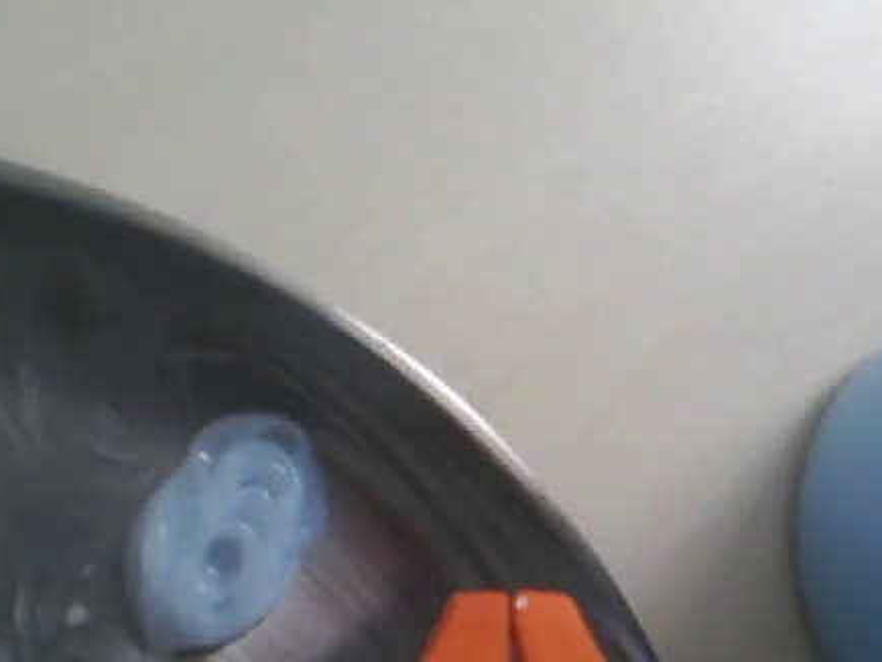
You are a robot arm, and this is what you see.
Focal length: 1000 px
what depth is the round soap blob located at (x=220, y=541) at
Approximately 5.7 inches

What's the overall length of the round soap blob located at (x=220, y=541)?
Approximately 1.4 inches

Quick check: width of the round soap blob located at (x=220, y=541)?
Approximately 0.9 inches

